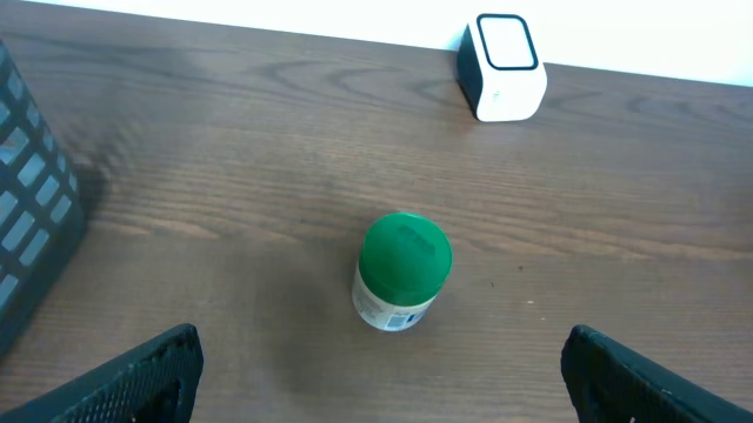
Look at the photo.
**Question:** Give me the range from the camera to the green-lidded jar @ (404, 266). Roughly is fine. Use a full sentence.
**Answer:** The green-lidded jar @ (404, 266) lies at roughly 27 cm from the camera.

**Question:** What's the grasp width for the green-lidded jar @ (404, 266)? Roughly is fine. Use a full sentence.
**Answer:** A grasp on the green-lidded jar @ (404, 266) requires a jaw opening of about 6 cm.

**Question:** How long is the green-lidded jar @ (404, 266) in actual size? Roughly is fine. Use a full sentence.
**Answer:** At full length, the green-lidded jar @ (404, 266) measures close to 10 cm.

